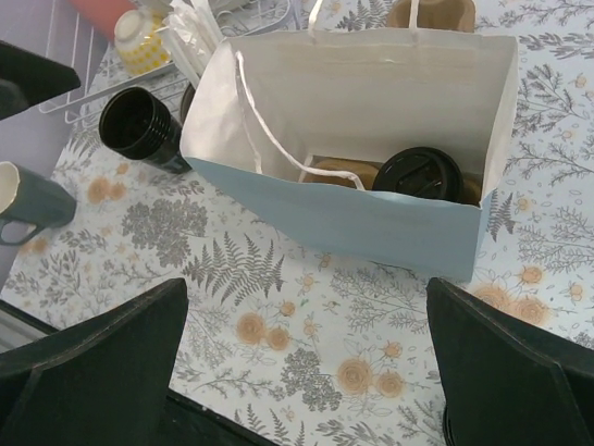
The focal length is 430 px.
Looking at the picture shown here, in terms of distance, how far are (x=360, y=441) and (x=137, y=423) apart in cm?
42.8

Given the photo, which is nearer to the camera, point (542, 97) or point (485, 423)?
point (485, 423)

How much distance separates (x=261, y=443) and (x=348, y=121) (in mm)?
390

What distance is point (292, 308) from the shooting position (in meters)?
0.541

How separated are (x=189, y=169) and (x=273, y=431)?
0.386m

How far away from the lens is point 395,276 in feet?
1.659

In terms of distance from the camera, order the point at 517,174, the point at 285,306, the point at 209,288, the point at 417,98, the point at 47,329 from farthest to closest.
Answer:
the point at 47,329, the point at 209,288, the point at 285,306, the point at 517,174, the point at 417,98

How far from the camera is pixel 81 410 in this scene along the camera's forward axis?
0.082 meters

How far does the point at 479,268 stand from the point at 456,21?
298 mm

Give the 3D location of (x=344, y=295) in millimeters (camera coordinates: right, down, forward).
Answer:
(58, 89, 522)

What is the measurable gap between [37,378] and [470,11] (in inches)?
22.12

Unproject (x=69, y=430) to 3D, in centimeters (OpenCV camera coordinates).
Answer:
(-4.2, 3.8, 7.8)

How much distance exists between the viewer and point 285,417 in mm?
508

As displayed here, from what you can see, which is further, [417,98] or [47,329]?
[47,329]

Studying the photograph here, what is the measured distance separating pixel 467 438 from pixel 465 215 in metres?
0.163

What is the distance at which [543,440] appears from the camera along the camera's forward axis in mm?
73

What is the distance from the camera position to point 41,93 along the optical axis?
0.286 metres

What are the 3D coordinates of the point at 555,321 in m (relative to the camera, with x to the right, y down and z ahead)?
(0.272, 0.104, 0.435)

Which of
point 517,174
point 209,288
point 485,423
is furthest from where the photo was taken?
point 209,288

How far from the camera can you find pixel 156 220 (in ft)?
2.145

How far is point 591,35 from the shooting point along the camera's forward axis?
1.638 ft

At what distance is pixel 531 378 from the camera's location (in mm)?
77

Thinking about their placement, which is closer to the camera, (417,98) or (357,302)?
(417,98)
